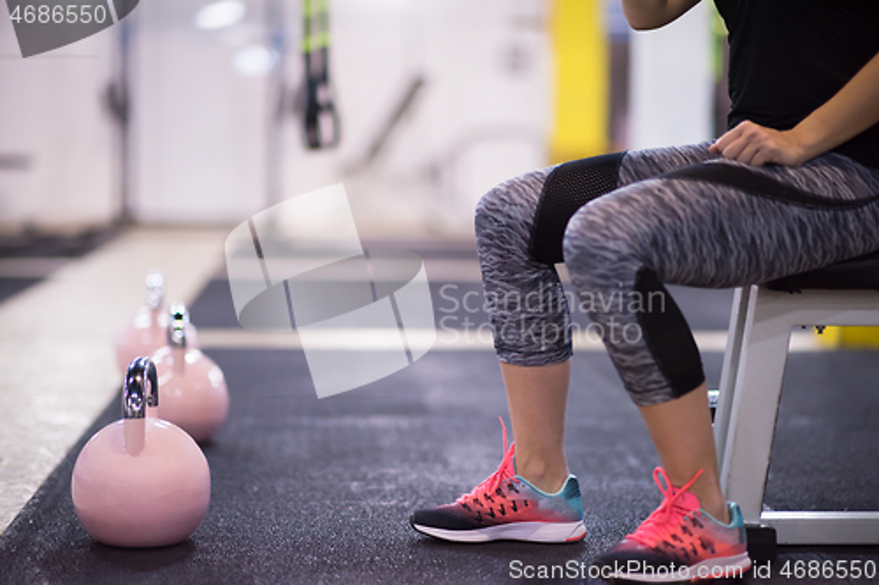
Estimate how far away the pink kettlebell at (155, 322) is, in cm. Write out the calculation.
Edges: (156, 271), (122, 373)
Real size ~ 20.7 cm
Size in the image = sqrt((156 - 122)**2 + (373 - 271)**2) = 108 px
Focal length ~ 2080 px
Distance = focal length * real size / size in the image = 2080 * 20.7 / 108 = 398.7 cm
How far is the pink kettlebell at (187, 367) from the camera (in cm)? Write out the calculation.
Edges: (180, 304), (198, 441)
Real size ~ 24.1 cm
Size in the image = sqrt((198 - 180)**2 + (441 - 304)**2) = 138 px
Distance = focal length * real size / size in the image = 2080 * 24.1 / 138 = 363.2 cm
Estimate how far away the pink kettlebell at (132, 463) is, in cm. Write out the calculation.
Edges: (141, 356), (140, 546)
Real size ~ 27.3 cm
Size in the image = sqrt((141 - 140)**2 + (546 - 356)**2) = 190 px
Distance = focal length * real size / size in the image = 2080 * 27.3 / 190 = 298.9 cm
